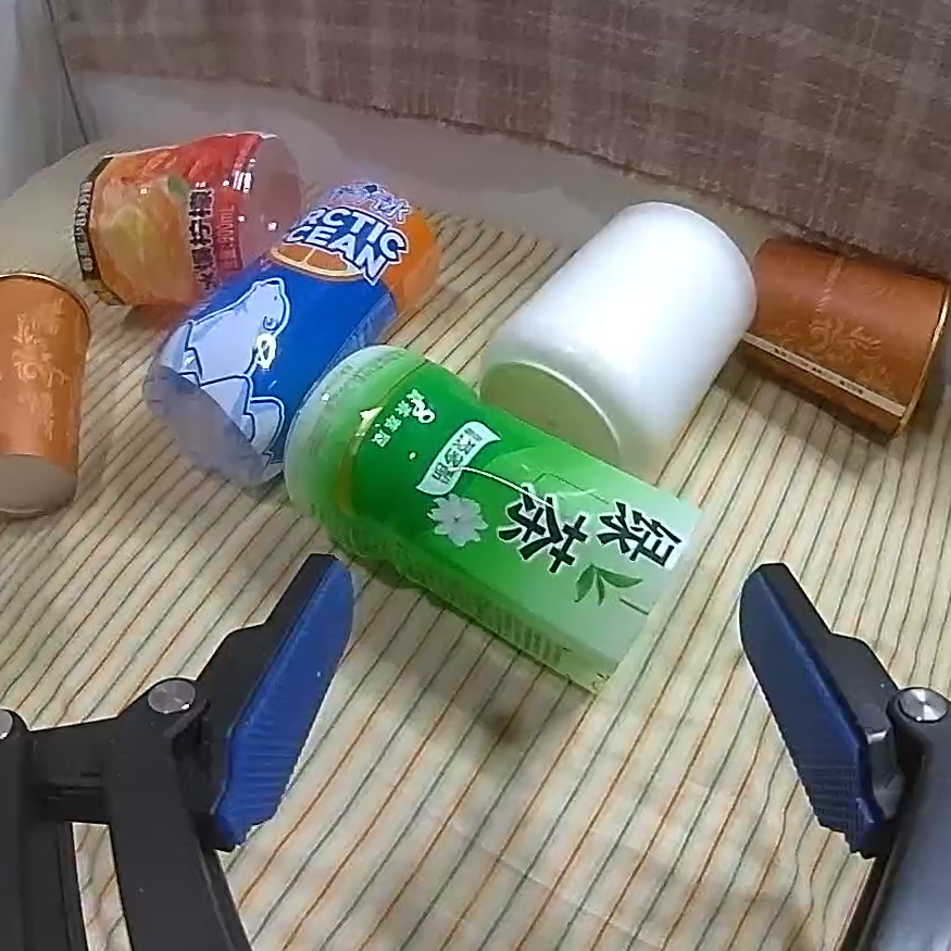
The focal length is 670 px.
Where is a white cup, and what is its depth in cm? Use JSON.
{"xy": [610, 354], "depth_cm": 20.3}
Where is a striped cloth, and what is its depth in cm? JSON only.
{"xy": [495, 850], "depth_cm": 15.8}
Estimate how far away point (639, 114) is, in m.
0.27
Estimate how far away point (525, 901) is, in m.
0.15
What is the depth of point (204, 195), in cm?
24.5
